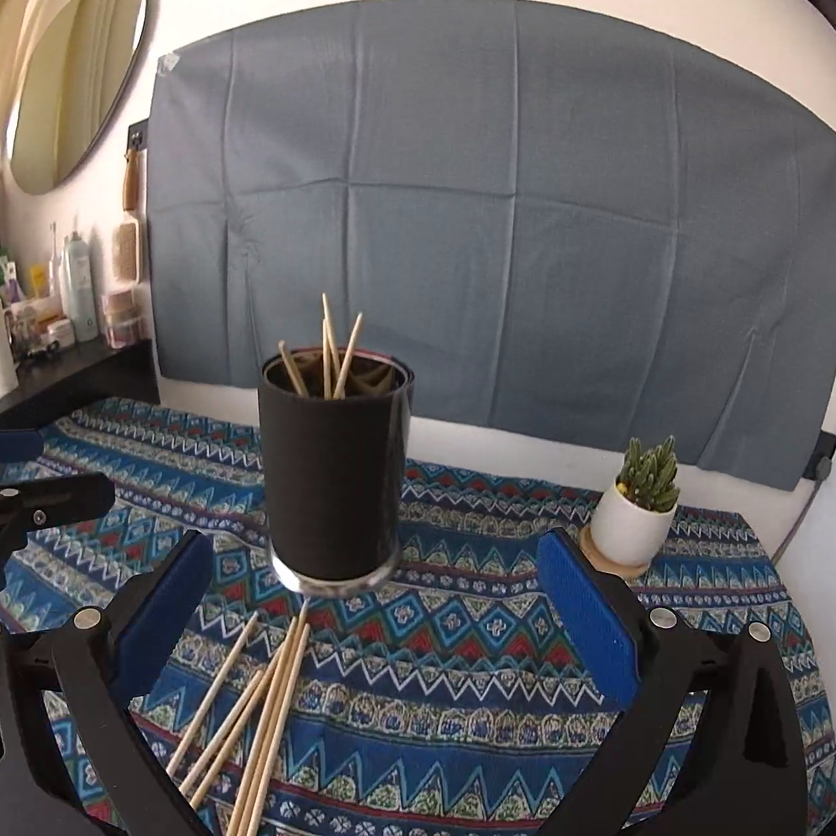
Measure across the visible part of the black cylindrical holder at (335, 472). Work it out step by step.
Real size ≈ 9.8 cm
Opposite edges: (264, 473), (403, 473)
Apparent size = 403 − 264 = 139 px
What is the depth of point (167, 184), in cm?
52.7
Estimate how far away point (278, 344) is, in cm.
58.7
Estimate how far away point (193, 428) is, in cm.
51.5
